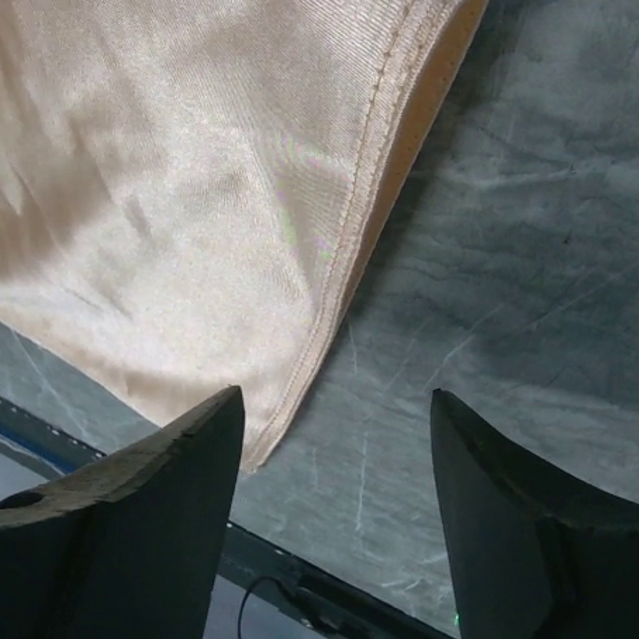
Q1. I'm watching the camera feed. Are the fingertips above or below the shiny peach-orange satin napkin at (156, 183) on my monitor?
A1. Below

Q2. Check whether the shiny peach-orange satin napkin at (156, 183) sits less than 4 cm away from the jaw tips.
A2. No

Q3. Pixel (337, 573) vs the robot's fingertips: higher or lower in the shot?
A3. Lower

